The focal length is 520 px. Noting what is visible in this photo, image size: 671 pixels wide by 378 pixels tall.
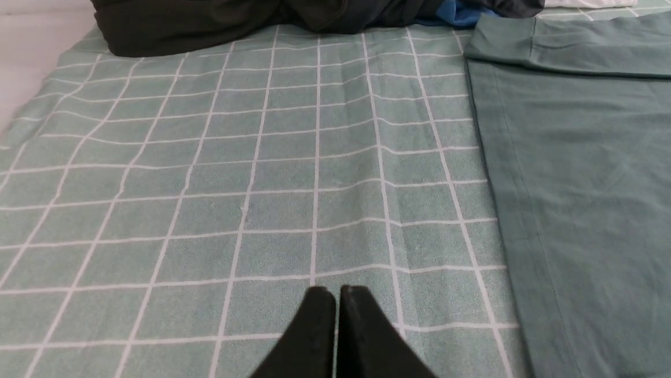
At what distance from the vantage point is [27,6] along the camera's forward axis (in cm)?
74.3

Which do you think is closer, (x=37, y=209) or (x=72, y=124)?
(x=37, y=209)

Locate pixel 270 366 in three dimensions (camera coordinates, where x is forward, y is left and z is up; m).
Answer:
(0.081, 0.010, -0.028)

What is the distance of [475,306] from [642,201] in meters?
0.138

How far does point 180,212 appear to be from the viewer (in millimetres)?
351

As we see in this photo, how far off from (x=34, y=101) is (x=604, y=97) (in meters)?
0.497

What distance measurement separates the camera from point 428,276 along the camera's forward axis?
289 mm

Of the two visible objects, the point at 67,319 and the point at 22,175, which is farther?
the point at 22,175

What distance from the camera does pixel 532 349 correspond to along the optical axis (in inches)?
9.83

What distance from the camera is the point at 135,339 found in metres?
0.273

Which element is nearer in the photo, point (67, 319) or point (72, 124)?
point (67, 319)

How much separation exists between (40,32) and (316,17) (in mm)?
391

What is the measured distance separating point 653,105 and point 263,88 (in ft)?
1.051

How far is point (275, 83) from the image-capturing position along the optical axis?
0.489 m

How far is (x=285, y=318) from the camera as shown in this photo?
0.903ft

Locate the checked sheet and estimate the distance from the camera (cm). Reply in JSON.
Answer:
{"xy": [184, 209], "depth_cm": 35.3}

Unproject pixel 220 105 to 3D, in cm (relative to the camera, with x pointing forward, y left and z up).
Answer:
(46.4, 10.2, 7.4)

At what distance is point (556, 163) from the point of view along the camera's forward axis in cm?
36.0
